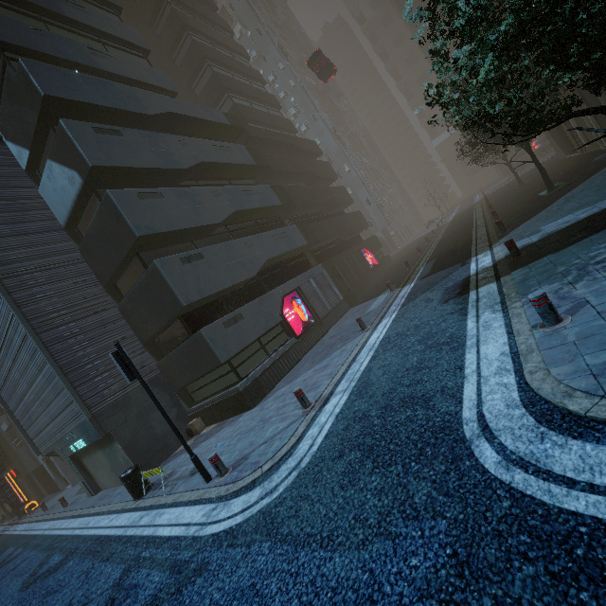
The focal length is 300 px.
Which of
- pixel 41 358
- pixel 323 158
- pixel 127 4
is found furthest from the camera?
pixel 323 158

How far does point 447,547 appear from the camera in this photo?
8.93 feet

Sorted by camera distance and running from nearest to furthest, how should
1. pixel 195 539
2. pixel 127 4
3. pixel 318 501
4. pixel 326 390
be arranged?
pixel 318 501 → pixel 195 539 → pixel 326 390 → pixel 127 4

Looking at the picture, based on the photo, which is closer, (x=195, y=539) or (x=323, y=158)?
(x=195, y=539)

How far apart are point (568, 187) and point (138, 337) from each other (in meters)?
20.0

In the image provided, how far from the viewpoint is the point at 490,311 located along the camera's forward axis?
673 cm

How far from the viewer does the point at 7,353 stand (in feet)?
42.6

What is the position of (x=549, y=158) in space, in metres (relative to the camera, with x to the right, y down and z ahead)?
(27.55, -16.13, 33.84)

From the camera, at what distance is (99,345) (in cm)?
1213

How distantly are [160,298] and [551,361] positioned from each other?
1160 cm

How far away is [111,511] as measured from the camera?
10234 millimetres

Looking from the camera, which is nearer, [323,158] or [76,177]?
[76,177]

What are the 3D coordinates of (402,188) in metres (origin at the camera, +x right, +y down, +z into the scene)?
(23.96, -27.37, 72.69)

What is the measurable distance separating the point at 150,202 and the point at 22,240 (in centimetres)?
516

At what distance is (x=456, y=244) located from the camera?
58.5 ft

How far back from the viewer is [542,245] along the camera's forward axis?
8.48 m

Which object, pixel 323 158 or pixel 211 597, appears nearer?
pixel 211 597

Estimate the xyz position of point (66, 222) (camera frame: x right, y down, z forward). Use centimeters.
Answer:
(-1002, -343, 1285)

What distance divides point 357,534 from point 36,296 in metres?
13.5

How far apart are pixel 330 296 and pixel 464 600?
16452 millimetres

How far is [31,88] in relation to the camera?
1097 cm

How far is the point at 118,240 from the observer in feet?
38.0

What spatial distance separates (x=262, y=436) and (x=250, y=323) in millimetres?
5730
